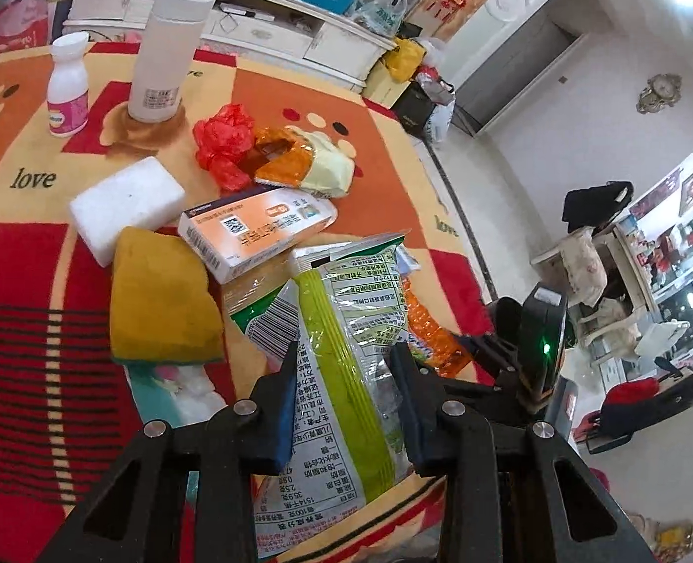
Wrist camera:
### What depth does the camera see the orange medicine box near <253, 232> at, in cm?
21.9 centimetres.

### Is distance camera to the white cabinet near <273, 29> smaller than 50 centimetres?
No.

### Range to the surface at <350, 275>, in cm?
12.6 centimetres.

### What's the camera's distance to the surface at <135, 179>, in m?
0.189 metres.

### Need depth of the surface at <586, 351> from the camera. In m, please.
2.090 metres.

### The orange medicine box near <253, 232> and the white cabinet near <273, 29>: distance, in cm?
164.4 centimetres.

